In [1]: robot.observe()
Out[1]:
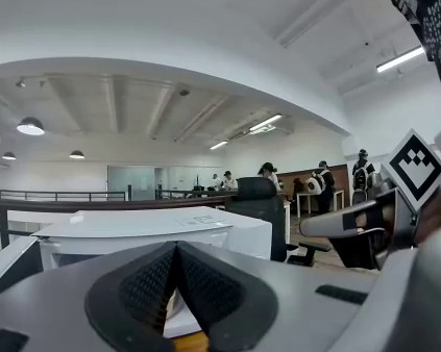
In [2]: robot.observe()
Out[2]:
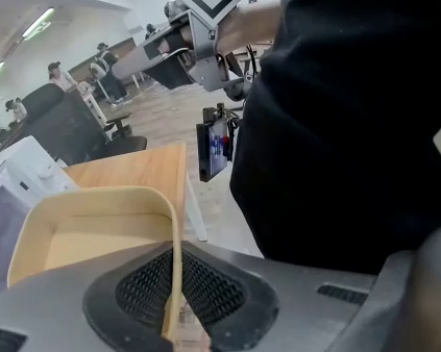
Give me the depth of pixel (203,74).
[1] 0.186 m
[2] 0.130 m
[1] 0.186 m

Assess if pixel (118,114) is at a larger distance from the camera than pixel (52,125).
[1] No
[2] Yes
[2] Yes

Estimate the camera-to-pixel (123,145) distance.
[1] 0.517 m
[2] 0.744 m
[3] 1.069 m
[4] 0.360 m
[3] 1.069 m

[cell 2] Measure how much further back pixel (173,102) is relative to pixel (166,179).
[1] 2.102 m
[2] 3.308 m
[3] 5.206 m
[1] 2.102 m

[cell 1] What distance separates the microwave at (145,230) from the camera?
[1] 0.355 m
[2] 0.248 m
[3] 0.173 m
[2] 0.248 m

